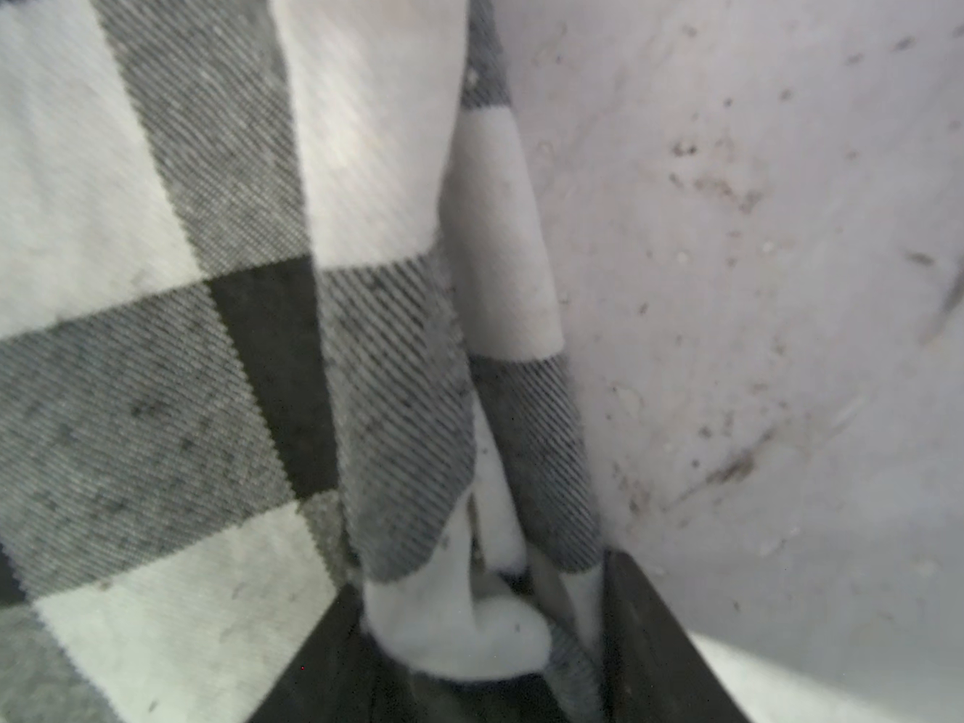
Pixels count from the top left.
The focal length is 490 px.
Guess how far the black-and-white checked cloth shirt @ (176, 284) is from the lens.
[A] 7.6 centimeters
[B] 3.5 centimeters
[C] 0.7 centimeters
[D] 1.6 centimeters
Answer: A
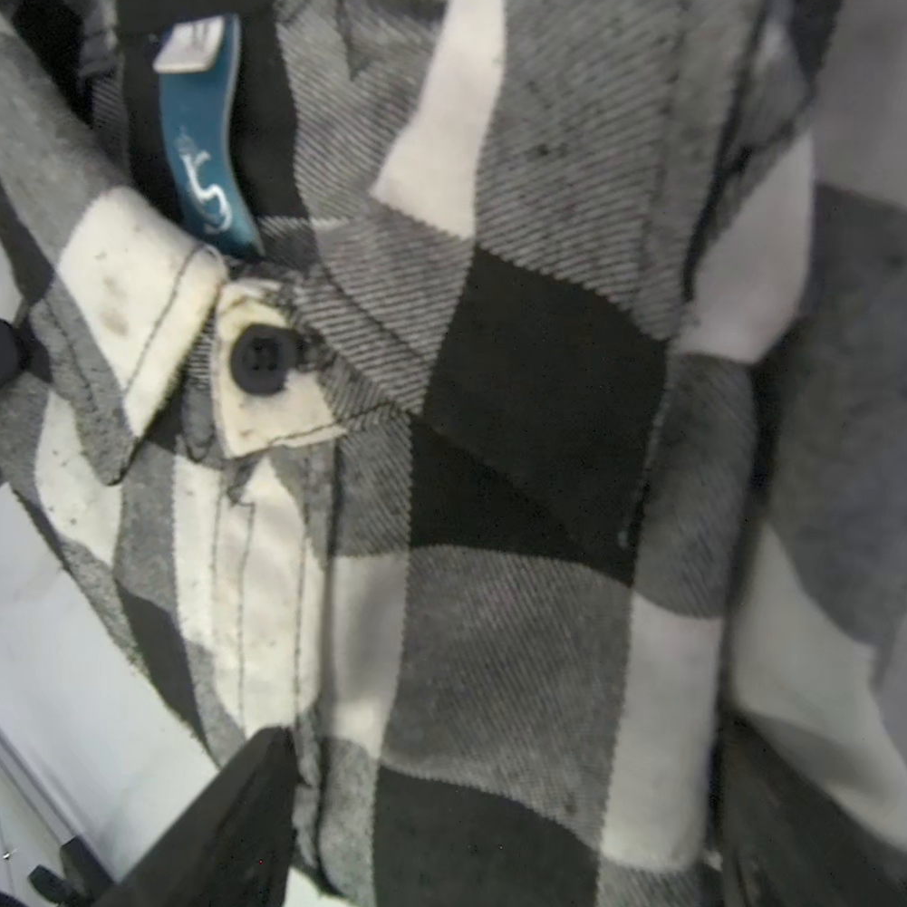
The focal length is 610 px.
Guess how far the cloth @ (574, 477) is from the lens.
[A] 3.7 centimeters
[B] 7.8 centimeters
Answer: B
